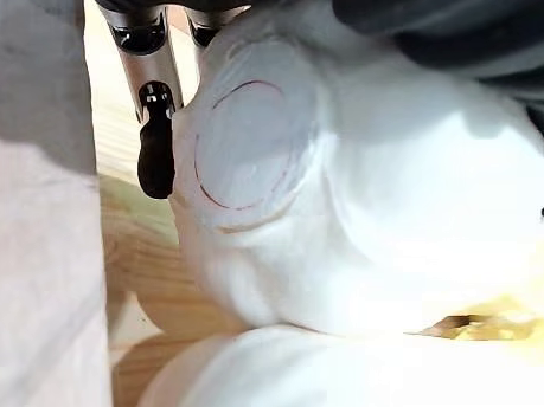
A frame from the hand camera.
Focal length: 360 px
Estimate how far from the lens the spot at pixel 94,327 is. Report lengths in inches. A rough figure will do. Maybe 3 inches.
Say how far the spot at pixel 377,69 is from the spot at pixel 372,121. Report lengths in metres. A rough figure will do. About 0.01 metres.
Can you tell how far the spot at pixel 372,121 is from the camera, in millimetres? Estimated at 63 millimetres.
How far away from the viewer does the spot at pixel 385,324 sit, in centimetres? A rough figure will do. Depth: 7 centimetres.
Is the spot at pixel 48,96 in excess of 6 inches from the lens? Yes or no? no
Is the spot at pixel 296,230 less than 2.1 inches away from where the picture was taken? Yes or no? no
